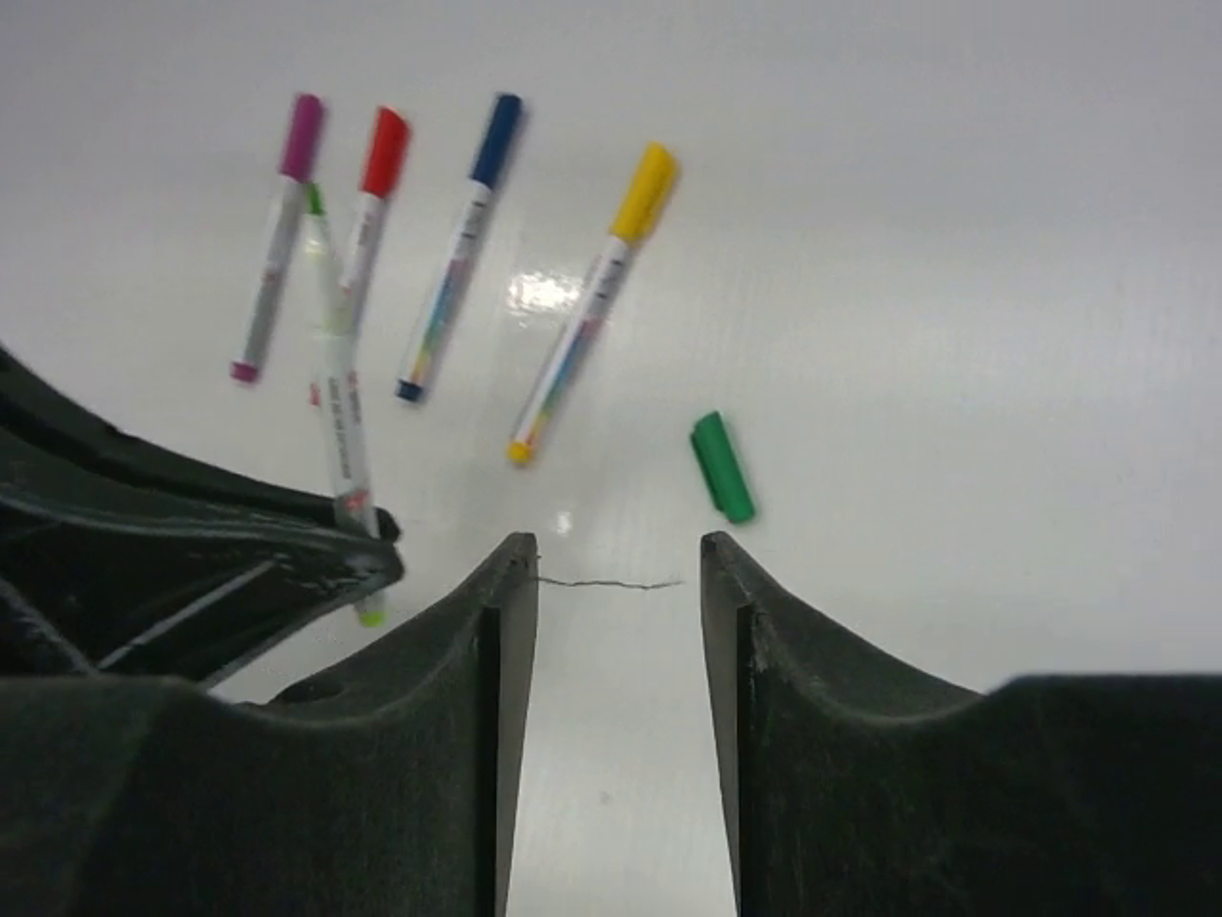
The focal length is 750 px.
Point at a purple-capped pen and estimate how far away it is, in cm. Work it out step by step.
Position in the image: (308, 109)
Opposite edges: (244, 380), (313, 96)
Apparent size = √((313 − 244)² + (380 − 96)²) = 292 px
Actual size ≈ 14.1 cm
Distance from the camera = focal length × actual size / apparent size = 750 × 14.1 / 292 = 36.2 cm
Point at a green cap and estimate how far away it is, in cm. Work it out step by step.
Position in the image: (711, 440)
Opposite edges: (702, 420), (740, 522)
Apparent size = √((740 − 702)² + (522 − 420)²) = 109 px
Actual size ≈ 4.1 cm
Distance from the camera = focal length × actual size / apparent size = 750 × 4.1 / 109 = 28.2 cm
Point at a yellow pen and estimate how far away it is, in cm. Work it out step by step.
Position in the image: (655, 176)
Opposite edges: (519, 465), (667, 151)
Apparent size = √((667 − 519)² + (465 − 151)²) = 347 px
Actual size ≈ 14.1 cm
Distance from the camera = focal length × actual size / apparent size = 750 × 14.1 / 347 = 30.5 cm
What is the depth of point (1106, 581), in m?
0.248
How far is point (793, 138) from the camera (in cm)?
29.8
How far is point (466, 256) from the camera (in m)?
0.330
